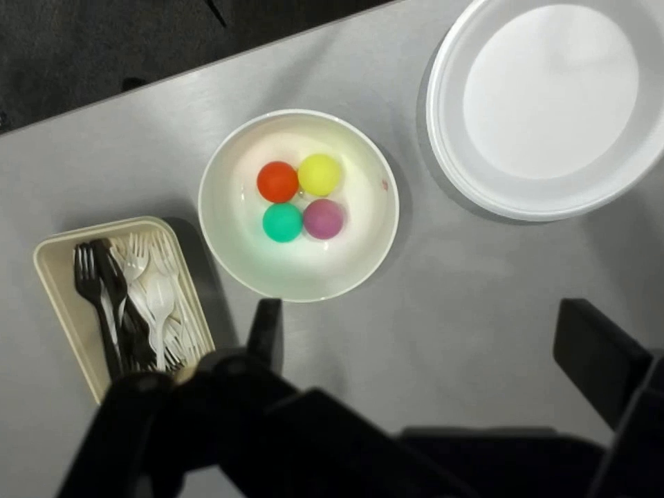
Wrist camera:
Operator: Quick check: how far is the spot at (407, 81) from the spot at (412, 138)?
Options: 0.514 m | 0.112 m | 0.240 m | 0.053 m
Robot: 0.053 m
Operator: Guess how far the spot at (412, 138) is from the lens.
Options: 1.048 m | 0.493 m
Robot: 0.493 m
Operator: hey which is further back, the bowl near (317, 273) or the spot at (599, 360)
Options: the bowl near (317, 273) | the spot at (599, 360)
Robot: the bowl near (317, 273)
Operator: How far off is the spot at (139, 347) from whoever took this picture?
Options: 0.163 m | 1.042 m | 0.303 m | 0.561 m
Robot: 0.561 m
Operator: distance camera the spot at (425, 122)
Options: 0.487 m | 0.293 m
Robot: 0.487 m
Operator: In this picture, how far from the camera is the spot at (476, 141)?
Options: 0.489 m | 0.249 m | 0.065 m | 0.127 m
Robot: 0.489 m
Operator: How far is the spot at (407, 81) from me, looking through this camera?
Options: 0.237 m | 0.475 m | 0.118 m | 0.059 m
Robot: 0.475 m
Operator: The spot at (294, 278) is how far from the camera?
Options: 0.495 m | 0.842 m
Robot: 0.495 m
